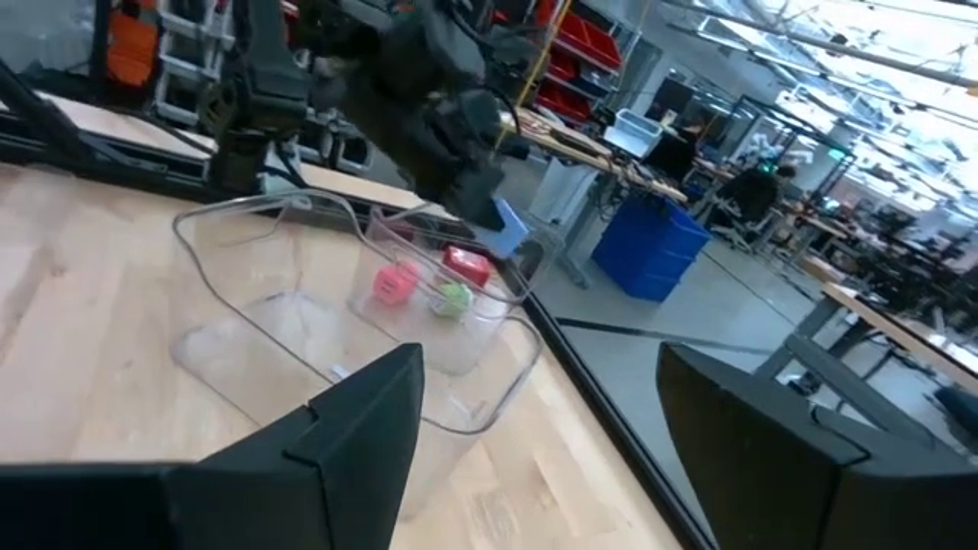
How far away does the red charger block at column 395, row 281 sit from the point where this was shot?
Its depth is about 487 millimeters.
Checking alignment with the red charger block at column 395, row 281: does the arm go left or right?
For the red charger block at column 395, row 281, it's left.
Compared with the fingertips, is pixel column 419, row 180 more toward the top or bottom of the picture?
Pixel column 419, row 180 is closer to the top edge than the fingertips.
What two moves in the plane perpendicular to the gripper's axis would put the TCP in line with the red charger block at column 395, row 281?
Shift 107 millimeters to the left and 120 millimeters down.
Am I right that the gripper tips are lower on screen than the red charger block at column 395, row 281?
Yes.
